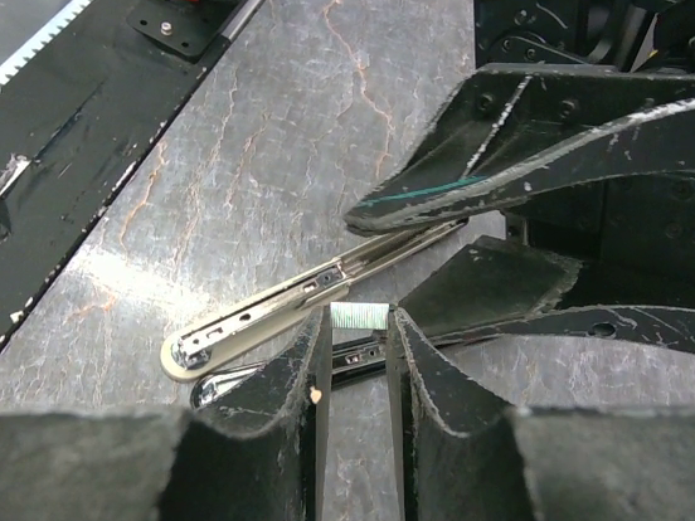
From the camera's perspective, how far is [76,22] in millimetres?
436

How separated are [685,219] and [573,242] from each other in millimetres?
40

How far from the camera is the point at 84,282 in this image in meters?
0.358

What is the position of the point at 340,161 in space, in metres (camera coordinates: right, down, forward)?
(-0.006, -0.094, 0.468)

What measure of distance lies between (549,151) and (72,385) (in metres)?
0.327

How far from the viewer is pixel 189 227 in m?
0.398

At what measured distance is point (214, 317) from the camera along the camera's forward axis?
36.7 centimetres

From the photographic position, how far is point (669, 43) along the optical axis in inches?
7.67

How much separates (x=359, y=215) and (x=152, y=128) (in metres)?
0.334

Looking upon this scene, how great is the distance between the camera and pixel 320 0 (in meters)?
0.548

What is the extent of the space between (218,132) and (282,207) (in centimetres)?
8.9

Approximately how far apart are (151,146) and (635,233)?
0.376 m

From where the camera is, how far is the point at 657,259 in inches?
6.56

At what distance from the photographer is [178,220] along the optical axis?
1.301ft

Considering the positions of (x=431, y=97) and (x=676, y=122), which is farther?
(x=431, y=97)

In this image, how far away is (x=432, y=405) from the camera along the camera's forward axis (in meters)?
0.078

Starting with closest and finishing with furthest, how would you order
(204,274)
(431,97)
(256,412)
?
(256,412), (204,274), (431,97)

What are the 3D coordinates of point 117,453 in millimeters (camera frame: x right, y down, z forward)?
(-15, 13, 33)

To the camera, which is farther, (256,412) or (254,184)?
(254,184)

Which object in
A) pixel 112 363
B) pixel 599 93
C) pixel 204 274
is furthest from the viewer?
pixel 204 274

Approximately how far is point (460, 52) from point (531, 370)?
1.255 feet

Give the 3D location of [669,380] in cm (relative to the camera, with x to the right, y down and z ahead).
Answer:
(32.9, 12.3, 48.6)

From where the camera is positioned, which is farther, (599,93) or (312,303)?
(312,303)
